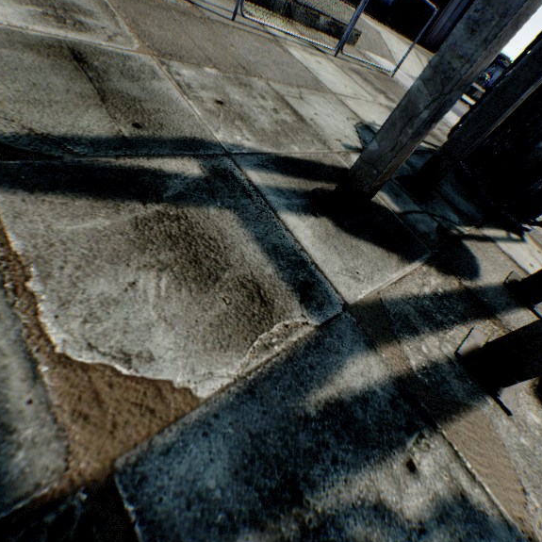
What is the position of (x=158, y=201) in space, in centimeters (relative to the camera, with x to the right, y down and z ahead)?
(-86, -54, 231)

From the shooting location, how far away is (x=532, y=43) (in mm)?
5251

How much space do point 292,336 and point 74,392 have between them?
1.26 meters

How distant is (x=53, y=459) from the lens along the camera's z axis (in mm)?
1256

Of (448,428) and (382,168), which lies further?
(382,168)

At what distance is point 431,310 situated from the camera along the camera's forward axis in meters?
3.02

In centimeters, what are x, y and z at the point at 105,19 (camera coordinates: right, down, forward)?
(-211, -322, 374)

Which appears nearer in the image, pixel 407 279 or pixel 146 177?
pixel 146 177

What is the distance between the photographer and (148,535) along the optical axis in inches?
49.2

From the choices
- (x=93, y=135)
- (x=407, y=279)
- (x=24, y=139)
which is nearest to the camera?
(x=24, y=139)

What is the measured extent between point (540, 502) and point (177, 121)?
4399mm

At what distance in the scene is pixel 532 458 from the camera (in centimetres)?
241

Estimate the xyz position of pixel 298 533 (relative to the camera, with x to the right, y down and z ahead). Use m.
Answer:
(0.13, 1.23, 1.47)

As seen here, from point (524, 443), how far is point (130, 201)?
363 cm

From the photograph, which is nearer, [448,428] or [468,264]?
[448,428]

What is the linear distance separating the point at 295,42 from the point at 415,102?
6.73 metres

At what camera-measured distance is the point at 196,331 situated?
1832mm

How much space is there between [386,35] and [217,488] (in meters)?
21.1

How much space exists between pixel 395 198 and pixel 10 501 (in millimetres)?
4612

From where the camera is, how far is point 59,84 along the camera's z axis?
2621 millimetres

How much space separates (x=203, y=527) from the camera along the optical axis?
4.38 ft

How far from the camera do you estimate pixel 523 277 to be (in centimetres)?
462

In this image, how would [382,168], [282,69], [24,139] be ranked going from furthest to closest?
[282,69] > [382,168] > [24,139]
